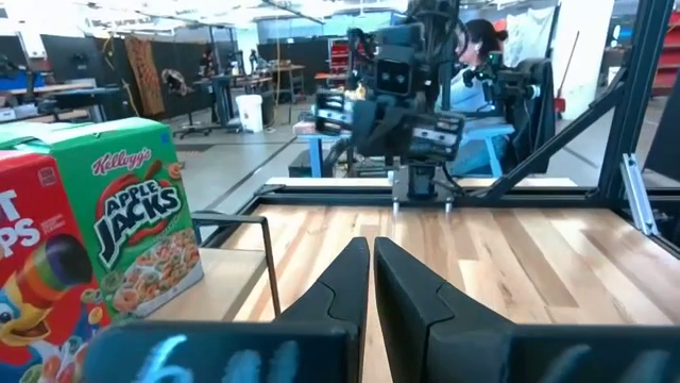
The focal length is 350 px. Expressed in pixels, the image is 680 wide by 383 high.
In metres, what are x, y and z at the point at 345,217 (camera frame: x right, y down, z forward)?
(0.007, 0.047, 0.713)

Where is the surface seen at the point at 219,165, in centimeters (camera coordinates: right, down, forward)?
(-158.6, -37.8, 443.2)

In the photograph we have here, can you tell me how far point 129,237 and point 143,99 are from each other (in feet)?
17.909

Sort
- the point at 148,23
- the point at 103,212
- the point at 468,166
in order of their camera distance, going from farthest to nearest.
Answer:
the point at 148,23
the point at 468,166
the point at 103,212

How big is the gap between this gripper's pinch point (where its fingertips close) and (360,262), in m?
0.025

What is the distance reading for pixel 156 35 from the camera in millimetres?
4842

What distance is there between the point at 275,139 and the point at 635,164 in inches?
203.89

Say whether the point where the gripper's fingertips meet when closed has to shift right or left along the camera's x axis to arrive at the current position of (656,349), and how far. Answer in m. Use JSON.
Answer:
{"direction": "right", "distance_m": 0.023}

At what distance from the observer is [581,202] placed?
69.2 cm

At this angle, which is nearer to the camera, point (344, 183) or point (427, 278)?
point (427, 278)

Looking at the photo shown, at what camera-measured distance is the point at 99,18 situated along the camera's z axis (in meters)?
4.219

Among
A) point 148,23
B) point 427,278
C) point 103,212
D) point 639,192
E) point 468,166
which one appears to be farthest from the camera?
point 148,23

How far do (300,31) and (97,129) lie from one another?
559.6 centimetres

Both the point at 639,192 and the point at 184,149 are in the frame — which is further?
the point at 184,149

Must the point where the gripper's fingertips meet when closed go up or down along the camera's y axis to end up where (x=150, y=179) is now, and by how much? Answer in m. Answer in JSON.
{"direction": "up", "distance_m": 0.029}

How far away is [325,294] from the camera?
6.8 centimetres

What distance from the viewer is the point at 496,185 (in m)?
0.707

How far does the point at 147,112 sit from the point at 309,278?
206.31 inches

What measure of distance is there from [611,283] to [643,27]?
43.4 cm

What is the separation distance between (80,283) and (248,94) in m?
6.024

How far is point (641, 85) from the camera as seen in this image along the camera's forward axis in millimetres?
590

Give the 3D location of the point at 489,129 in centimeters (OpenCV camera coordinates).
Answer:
(76.1, -33.9, 177.7)

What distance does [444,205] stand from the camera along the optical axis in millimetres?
729

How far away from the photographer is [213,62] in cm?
538.9

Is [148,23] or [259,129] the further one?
[259,129]

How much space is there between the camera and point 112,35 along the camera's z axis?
4.278 meters

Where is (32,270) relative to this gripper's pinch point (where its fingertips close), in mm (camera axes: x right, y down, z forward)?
(-145, 14, 39)
